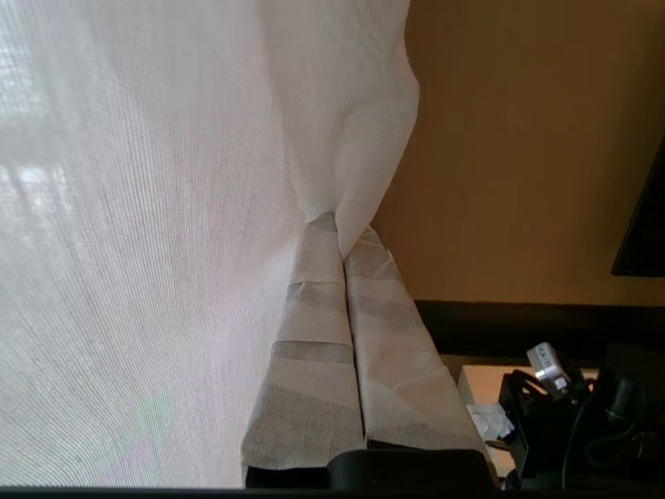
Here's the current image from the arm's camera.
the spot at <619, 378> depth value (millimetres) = 451
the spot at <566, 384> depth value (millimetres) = 438
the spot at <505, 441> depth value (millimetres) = 486
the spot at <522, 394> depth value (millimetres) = 500
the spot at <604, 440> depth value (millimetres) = 472
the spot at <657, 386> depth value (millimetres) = 441
